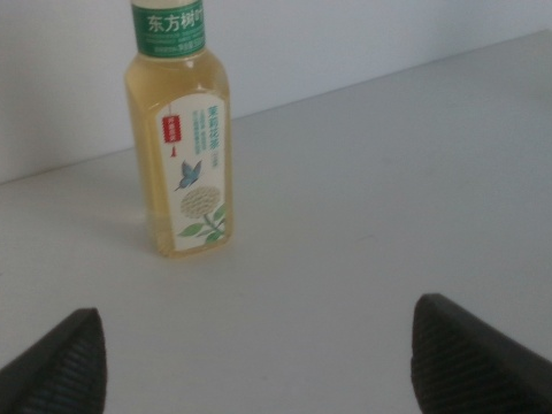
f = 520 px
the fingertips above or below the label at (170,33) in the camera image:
Below
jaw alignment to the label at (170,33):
Left by 1.8 inches; up by 2.3 inches
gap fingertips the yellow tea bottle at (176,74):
8.5 inches
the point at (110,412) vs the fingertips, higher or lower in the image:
Lower
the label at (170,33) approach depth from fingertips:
8.1 inches
